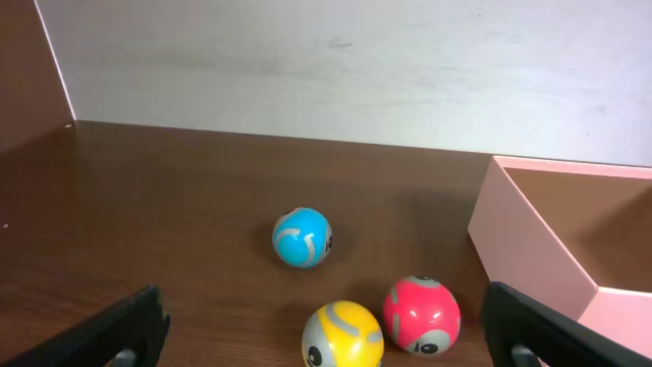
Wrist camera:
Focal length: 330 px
offset fingertips→the yellow ball, gripper frame, all three axes
Reply in plain English. You'd move 0.01 meters to the right, 0.12 meters down and 0.08 meters forward.
